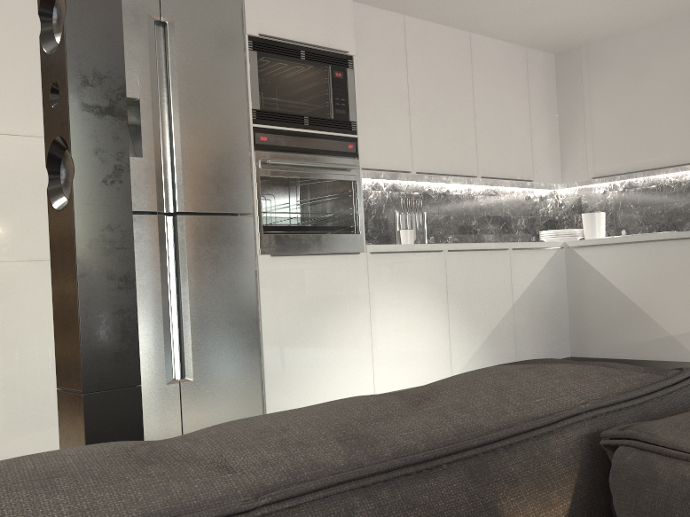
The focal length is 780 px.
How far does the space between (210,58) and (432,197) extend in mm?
2132

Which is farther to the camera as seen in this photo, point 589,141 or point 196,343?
point 589,141

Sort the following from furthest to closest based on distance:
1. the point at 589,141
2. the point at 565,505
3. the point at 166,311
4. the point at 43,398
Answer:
the point at 589,141 > the point at 166,311 > the point at 43,398 > the point at 565,505

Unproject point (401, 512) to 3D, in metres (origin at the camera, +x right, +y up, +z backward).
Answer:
(0.04, -0.19, -0.58)

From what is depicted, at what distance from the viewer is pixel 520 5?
4892mm

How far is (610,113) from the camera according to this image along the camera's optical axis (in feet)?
18.4

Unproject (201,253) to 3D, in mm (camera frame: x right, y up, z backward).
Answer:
(-666, 25, -3853)

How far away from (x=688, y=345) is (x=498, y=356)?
1.23 metres

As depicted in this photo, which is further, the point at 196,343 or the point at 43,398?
the point at 196,343

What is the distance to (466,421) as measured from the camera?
0.68 meters

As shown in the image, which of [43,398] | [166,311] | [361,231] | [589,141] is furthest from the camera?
[589,141]

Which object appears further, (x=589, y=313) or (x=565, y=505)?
(x=589, y=313)

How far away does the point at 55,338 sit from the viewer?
1098 mm

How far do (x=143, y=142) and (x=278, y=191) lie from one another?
727 millimetres

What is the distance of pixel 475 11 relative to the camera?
4990 mm

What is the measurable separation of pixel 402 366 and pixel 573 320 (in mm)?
1628

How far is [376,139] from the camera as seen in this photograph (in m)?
4.86

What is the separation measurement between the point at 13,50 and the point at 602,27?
3754 millimetres

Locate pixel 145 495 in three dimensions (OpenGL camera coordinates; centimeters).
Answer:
(-13, -16, -55)

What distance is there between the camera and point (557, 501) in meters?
0.63

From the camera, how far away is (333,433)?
64 centimetres

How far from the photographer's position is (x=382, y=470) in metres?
0.60

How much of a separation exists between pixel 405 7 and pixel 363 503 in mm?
4705
